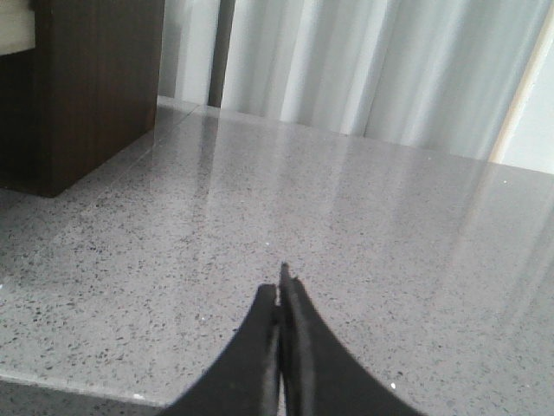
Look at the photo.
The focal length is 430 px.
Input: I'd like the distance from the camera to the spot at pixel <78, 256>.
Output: 28.4 cm
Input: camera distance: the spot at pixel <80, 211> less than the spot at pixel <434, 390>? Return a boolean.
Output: False
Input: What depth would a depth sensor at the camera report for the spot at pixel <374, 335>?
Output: 26.8 cm
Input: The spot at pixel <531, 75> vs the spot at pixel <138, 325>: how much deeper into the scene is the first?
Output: 48.0 cm
